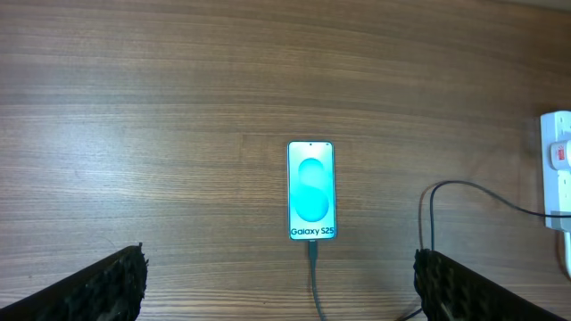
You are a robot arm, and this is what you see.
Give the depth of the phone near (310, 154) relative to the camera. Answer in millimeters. 437 millimeters
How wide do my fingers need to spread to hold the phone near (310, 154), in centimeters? 7 centimeters
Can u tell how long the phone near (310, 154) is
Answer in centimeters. 14 centimeters
